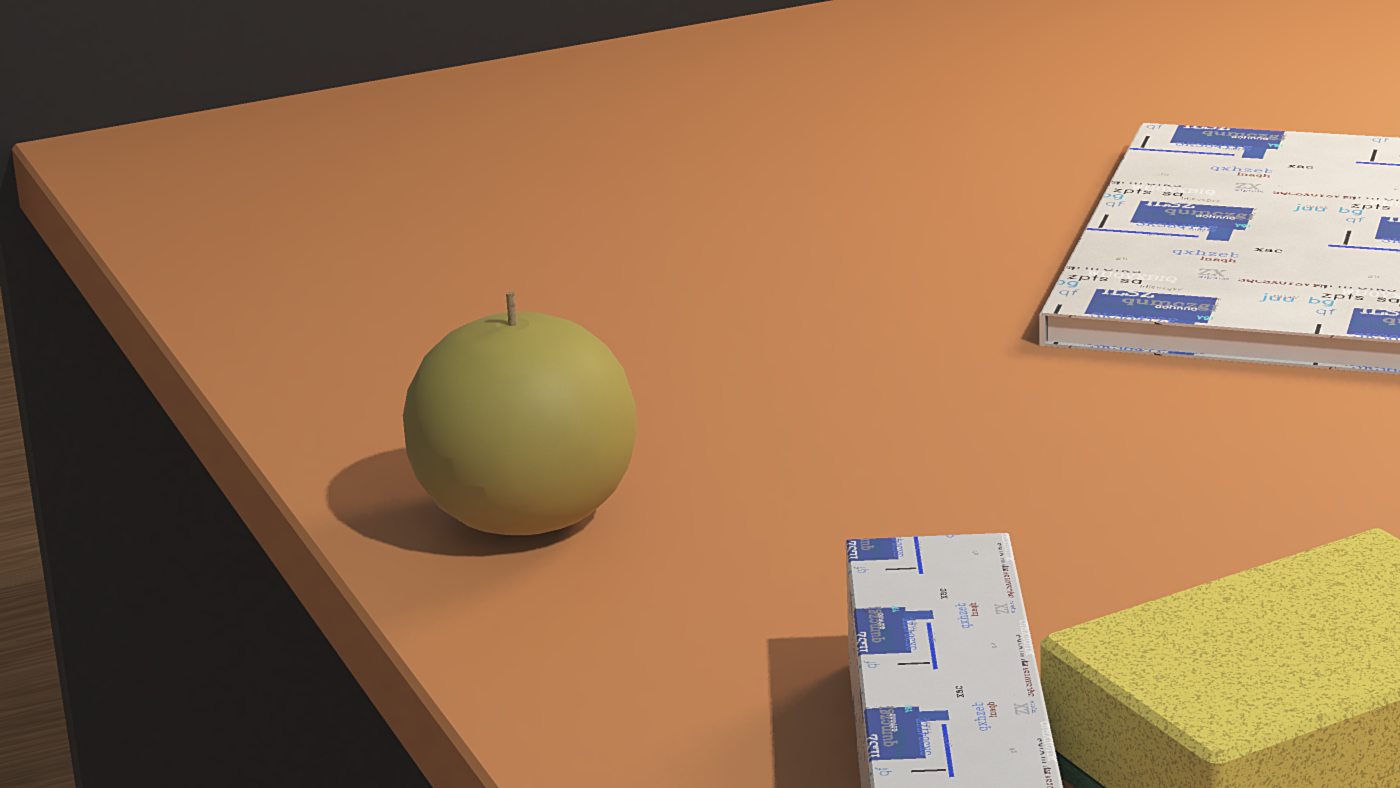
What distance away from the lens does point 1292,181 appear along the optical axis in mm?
1132

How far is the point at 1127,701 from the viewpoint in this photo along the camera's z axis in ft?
2.43

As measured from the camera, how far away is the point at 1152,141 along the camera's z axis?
1179 millimetres

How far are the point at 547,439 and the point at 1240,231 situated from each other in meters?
0.32

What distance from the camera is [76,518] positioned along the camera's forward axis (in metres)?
1.35

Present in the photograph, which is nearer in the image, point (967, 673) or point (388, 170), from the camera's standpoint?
point (967, 673)

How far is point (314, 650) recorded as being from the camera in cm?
142.3

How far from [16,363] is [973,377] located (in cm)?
49.6

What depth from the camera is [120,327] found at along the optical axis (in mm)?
1131

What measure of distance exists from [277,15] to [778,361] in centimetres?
37.5

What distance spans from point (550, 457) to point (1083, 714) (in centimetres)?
19.7

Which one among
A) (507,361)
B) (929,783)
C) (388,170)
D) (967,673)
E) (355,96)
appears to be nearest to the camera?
(929,783)

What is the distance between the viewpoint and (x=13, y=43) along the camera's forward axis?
126.0 cm

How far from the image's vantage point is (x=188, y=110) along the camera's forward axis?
1.30m

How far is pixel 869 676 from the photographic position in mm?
752

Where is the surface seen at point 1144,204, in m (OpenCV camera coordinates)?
(0.164, -0.070, 1.117)

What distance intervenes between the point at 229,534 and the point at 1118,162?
1.483 ft

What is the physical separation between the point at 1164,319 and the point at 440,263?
10.90 inches

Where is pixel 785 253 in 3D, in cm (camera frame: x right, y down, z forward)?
(3.2, -5.2, 112.2)

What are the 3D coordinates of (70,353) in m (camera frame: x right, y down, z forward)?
(-0.274, -0.018, 1.319)

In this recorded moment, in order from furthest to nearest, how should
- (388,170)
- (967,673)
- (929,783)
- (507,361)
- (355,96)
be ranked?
(355,96) > (388,170) > (507,361) > (967,673) > (929,783)

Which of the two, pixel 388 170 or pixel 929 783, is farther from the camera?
pixel 388 170

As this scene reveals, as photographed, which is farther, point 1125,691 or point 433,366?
point 433,366
